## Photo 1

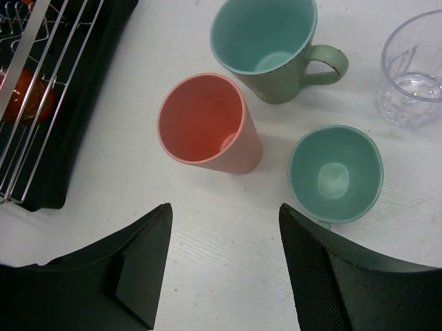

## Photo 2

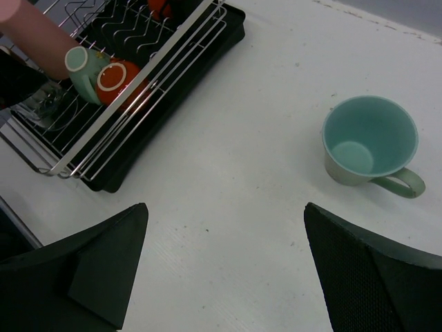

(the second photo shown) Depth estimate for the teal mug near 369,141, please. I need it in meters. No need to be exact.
0.39
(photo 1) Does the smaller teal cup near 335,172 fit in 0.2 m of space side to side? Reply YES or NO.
YES.
